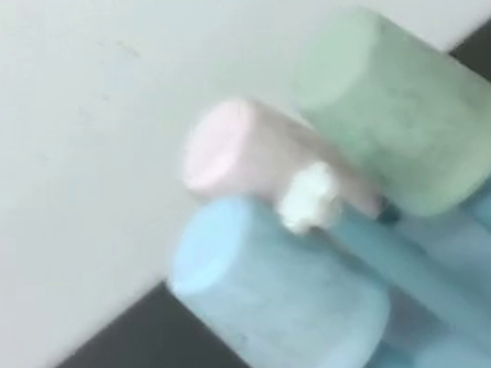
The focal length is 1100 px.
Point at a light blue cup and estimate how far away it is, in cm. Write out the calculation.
Location: (297, 306)
Opposite edges: (184, 231), (365, 362)
Size in the image = √((365 - 184)² + (362 - 231)²) = 223 px
Actual size ≈ 10.0 cm
Depth = focal length · actual size / size in the image = 1100 · 10.0 / 223 = 49.3 cm
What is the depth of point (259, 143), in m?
0.51
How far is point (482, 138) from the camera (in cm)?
49.1
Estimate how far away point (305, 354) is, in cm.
48.5
